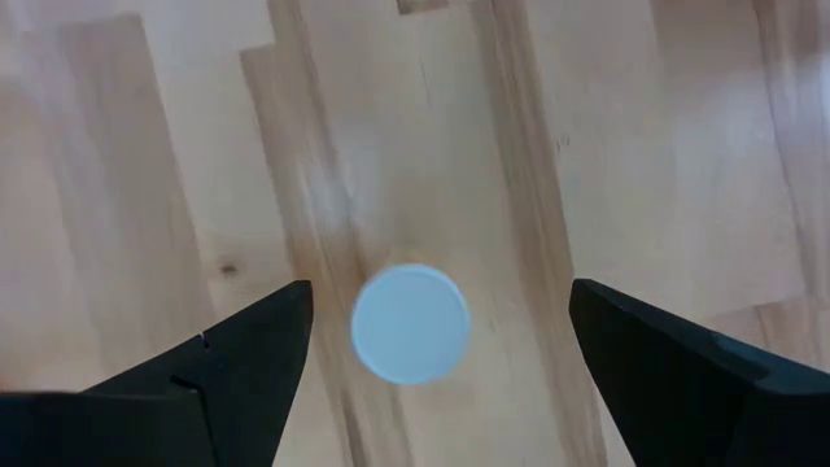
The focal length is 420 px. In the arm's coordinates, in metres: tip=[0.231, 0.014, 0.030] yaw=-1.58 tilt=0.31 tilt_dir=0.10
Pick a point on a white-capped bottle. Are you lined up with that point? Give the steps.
White-capped bottle: at (411, 324)
Spot straight below the gripper: (453, 301)
Offset right in the image ≈ -0.010 m
Offset up in the image ≈ -0.001 m
Image right, in the arm's axes = (cos(yaw), sin(yaw)) = (cos(-1.58), sin(-1.58)) = (-0.009, -1.000)
Image up, in the arm's axes = (-sin(yaw), cos(yaw)) = (1.000, -0.009)
Move = offset right * image right + offset up * image up = -0.010 * (-0.009, -1.000) + (-0.001) * (1.000, -0.009) = (-0.001, 0.010) m
Target = tip + move = (0.231, 0.014) + (-0.001, 0.010) = (0.230, 0.024) m
Length of the move = sqrt((-0.001)^2 + 0.010^2) = 0.010 m
Lined up (within 0.02 m)? 0.010 < 0.02, so yes
